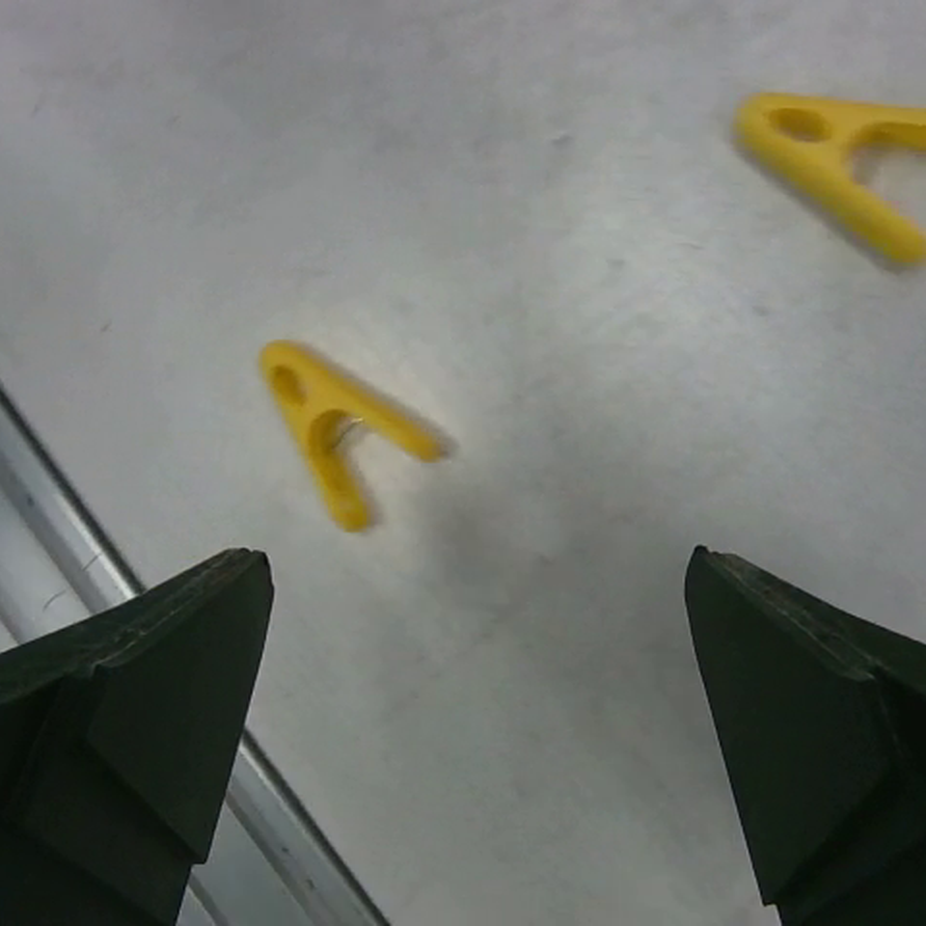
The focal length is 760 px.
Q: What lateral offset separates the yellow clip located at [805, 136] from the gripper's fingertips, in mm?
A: 83 mm to the right
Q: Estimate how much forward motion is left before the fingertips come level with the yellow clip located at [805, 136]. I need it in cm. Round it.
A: about 10 cm
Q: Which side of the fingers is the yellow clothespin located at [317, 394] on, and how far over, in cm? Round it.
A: 4 cm to the left
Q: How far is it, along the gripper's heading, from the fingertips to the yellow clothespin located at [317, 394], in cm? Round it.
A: about 7 cm
